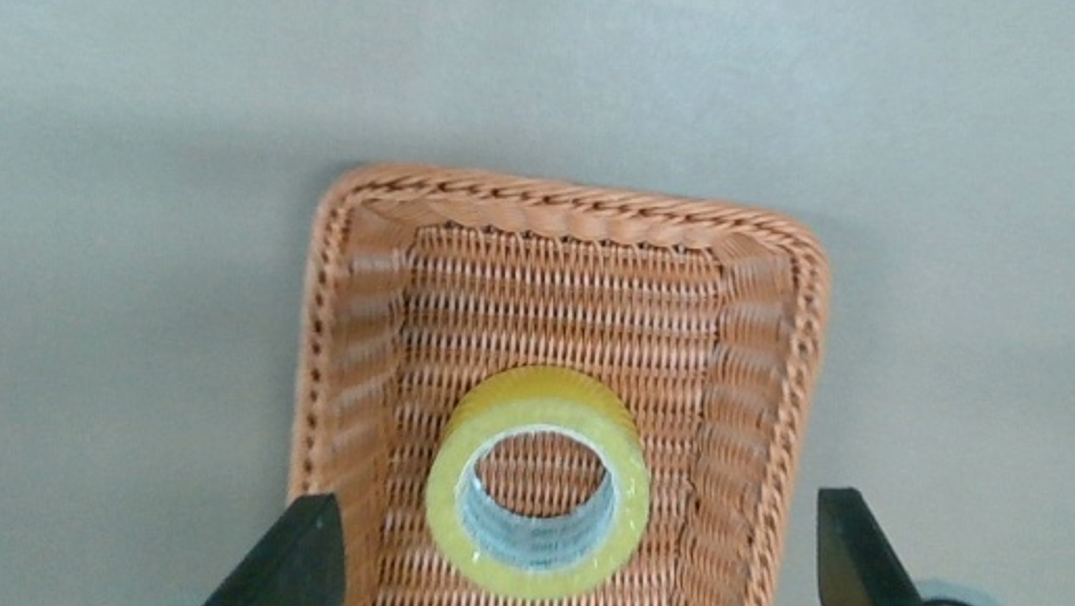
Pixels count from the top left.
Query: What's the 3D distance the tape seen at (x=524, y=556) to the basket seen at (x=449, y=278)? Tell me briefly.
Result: roughly 150 mm
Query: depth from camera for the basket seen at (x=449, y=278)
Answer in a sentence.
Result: The depth is 430 mm.
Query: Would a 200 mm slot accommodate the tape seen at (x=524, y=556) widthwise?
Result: yes
